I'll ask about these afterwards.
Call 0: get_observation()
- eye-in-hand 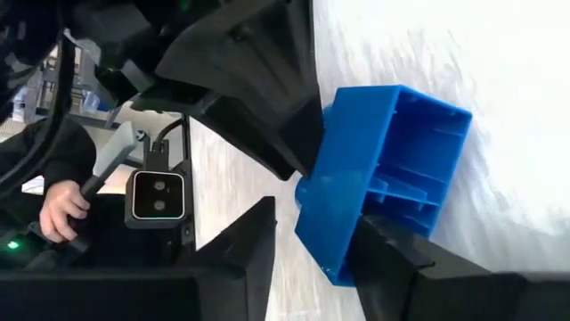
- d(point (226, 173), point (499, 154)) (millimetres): 184
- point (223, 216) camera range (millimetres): 232
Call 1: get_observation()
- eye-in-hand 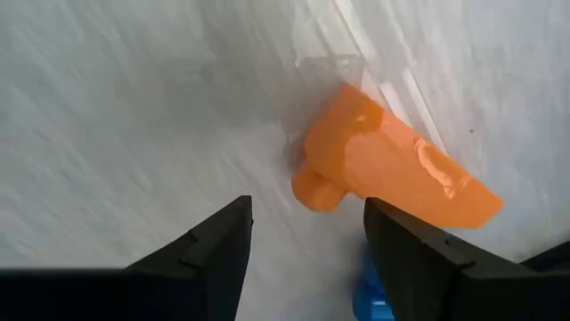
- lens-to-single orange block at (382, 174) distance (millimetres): 130
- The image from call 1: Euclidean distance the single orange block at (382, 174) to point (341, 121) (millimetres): 31
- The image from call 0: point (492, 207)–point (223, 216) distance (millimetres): 182
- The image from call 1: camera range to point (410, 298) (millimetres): 77
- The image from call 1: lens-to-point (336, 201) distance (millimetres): 139
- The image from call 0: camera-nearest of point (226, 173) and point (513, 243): point (513, 243)
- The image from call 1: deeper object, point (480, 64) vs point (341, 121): point (480, 64)
